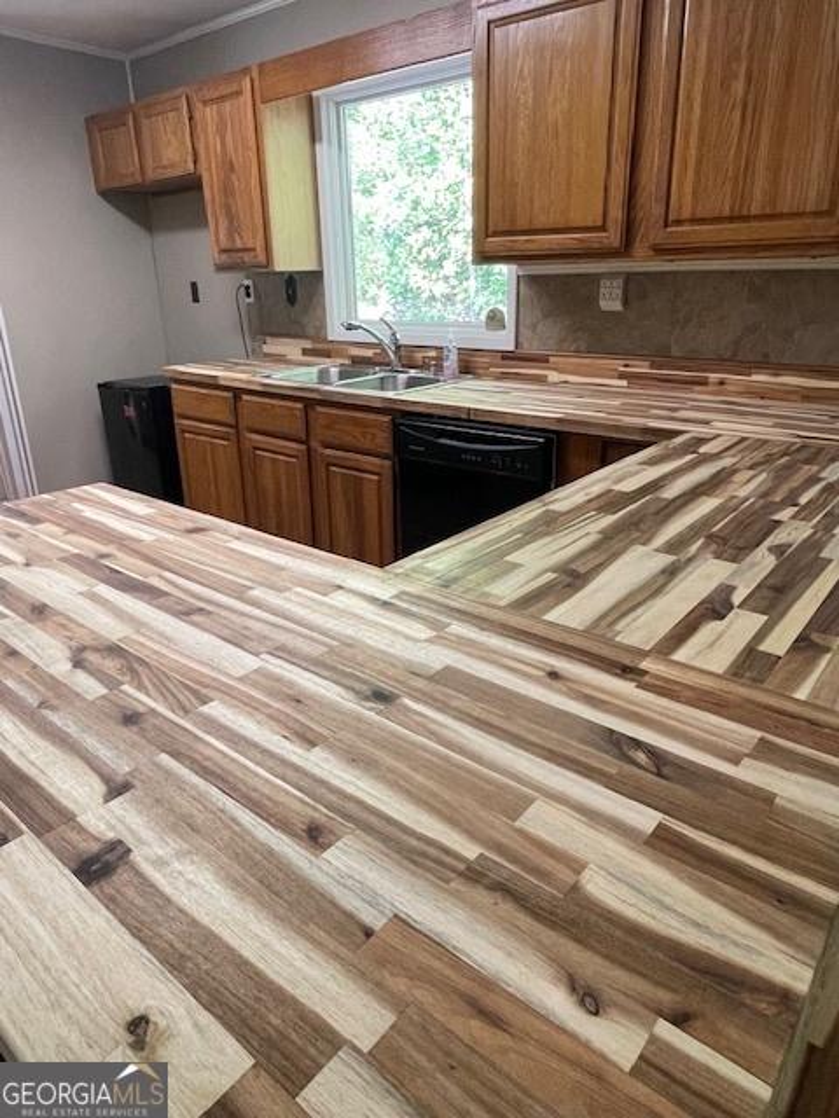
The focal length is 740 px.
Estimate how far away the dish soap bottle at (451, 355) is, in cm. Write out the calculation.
Edge pixels: (450, 331), (451, 379)
Actual size: about 20.7 cm
Size in the image = sqrt((451 - 450)^2 + (379 - 331)^2) = 48 px
Distance = focal length * actual size / size in the image = 740 * 20.7 / 48 = 319.1 cm
